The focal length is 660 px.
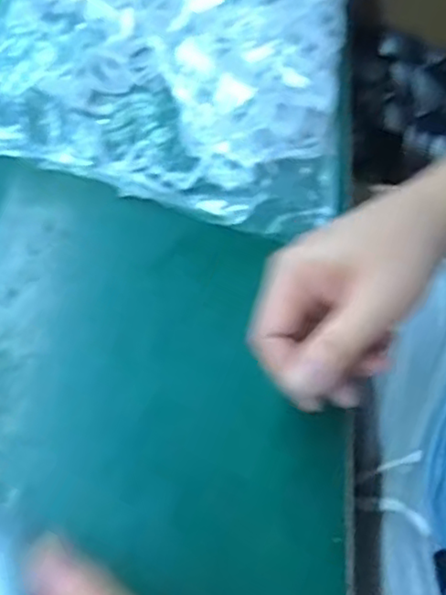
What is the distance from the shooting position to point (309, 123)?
19.47 inches

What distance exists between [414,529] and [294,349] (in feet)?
0.685

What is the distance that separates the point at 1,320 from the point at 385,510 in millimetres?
304

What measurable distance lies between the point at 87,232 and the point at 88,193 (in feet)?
0.100

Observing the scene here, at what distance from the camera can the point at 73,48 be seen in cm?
51.6

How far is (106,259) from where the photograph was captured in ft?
1.473

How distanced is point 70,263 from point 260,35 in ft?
0.780

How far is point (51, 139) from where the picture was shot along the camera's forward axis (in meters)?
0.472

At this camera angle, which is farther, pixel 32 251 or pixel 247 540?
pixel 32 251

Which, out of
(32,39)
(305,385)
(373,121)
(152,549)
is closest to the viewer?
(305,385)

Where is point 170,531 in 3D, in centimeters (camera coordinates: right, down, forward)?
(-3.1, 13.3, 39.3)

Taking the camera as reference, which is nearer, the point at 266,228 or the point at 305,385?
the point at 305,385

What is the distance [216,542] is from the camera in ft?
1.294

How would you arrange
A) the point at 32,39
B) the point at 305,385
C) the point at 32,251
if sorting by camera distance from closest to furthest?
the point at 305,385, the point at 32,251, the point at 32,39

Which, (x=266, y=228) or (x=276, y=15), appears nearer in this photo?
(x=266, y=228)

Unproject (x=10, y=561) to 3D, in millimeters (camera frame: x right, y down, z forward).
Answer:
(-91, 111, 288)

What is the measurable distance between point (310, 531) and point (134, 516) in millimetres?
101

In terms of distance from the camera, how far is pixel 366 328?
1.137ft

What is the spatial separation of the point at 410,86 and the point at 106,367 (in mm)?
614

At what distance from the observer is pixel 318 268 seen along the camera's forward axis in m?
0.355

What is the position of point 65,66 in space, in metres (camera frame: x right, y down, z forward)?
(-0.125, -0.184, 0.504)

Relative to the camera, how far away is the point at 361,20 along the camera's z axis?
0.848 metres

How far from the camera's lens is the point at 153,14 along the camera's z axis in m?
0.517
